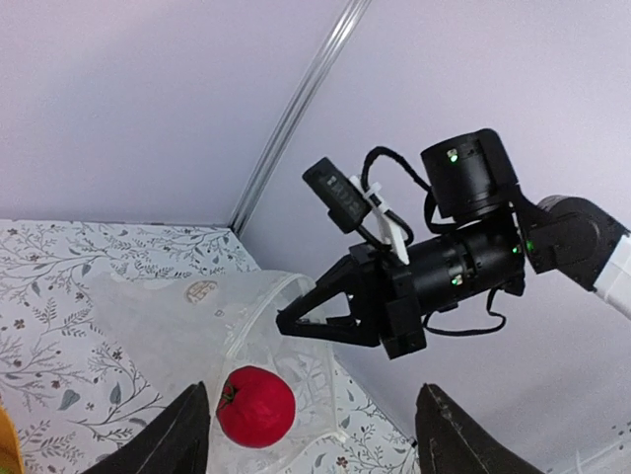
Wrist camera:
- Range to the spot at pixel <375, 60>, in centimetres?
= 61.9
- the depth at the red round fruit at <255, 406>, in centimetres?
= 25.9
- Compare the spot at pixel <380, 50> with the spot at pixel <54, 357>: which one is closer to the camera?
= spot at pixel <54, 357>
